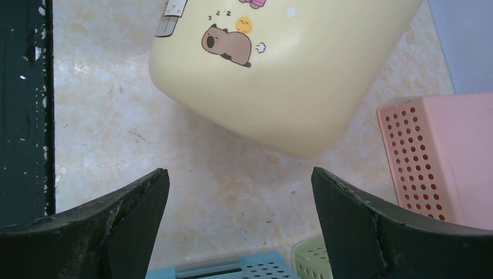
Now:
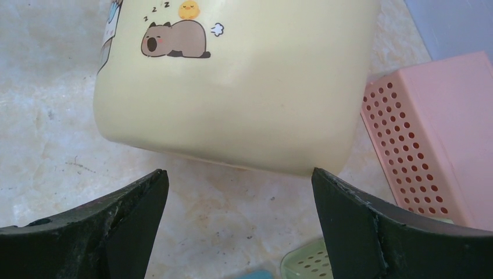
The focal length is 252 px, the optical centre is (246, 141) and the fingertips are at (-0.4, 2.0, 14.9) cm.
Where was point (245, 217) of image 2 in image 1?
[267, 203]
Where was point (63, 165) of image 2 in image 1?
[125, 133]
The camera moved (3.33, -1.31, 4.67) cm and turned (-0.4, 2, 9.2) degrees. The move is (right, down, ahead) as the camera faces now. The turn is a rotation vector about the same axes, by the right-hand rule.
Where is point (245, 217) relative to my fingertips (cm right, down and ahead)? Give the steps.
In image 1: (267, 203)
Lens distortion: small
With the camera's turn undone = (267, 203) rotated by (0.4, -2, -9.2) degrees = (268, 198)
Shift in x = 268 - 245 = 23 px
Pixels from centre = 268 - 246 = 22 px
Depth = (focal length · move right - pixels from centre · move ahead) / shift = (252 · 3.33 - 22 · 4.67) / 23 = (839.16 - 102.74) / 23 = 736.42 / 23 = 32.0 cm
Right of the camera = (x - centre x) · depth / focal length = (245 - 246) · 32.0 / 252 = -0.1 cm
Down from the camera = (y - centre y) · depth / focal length = (217 - 141) · 32.0 / 252 = 9.7 cm
Offset = (right, down, depth) - fingertips = (-0.1, 9.7, 32.0) - (-0.4, 2.0, 14.9) = (0.3, 7.7, 17.1) cm
Between the fingers? no
